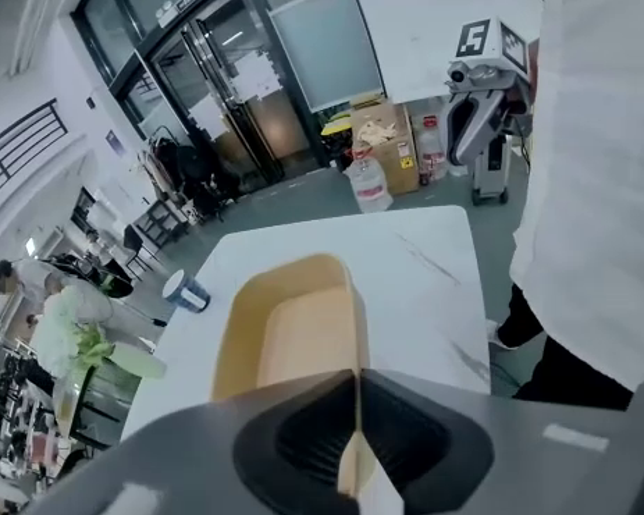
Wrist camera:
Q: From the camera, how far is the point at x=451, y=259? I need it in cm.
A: 28.9 centimetres.
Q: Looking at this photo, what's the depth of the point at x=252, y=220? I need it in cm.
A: 250.6 centimetres.
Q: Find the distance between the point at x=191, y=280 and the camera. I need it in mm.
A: 447 millimetres.
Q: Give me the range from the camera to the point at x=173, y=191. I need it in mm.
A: 2640 millimetres.
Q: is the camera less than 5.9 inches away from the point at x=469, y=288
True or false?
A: False.
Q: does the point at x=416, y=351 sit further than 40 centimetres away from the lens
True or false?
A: False.
